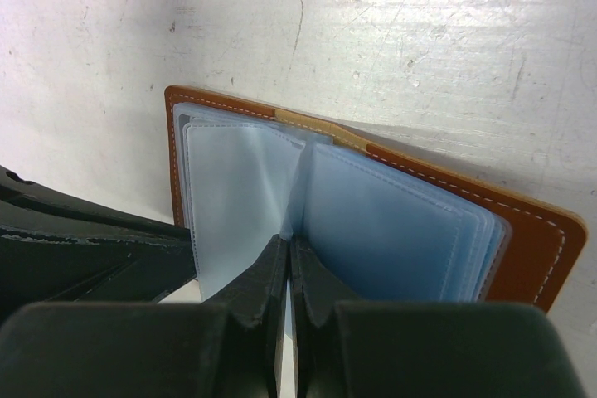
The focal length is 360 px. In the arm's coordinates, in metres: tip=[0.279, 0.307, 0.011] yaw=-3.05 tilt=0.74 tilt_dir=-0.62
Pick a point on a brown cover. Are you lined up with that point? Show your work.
Brown cover: at (548, 238)
Where the gripper would land if it went straight down: (295, 236)
Gap right in the picture ≈ 0.085 m
Gap up in the picture ≈ 0.028 m
Picture right, in the arm's axes = (cos(yaw), sin(yaw)) = (cos(-3.05), sin(-3.05)) = (-0.996, -0.091)
Picture up, in the arm's axes = (-sin(yaw), cos(yaw)) = (0.091, -0.996)
Move = gap right * picture right + gap up * picture up = 0.085 * (-0.996, -0.091) + 0.028 * (0.091, -0.996) = (-0.082, -0.036) m
New position = tip + move = (0.279, 0.307) + (-0.082, -0.036) = (0.197, 0.271) m
Distance to move = sqrt((-0.082)^2 + (-0.036)^2) = 0.090 m
Lined up (within 0.02 m)? 0.090 >= 0.02, so no
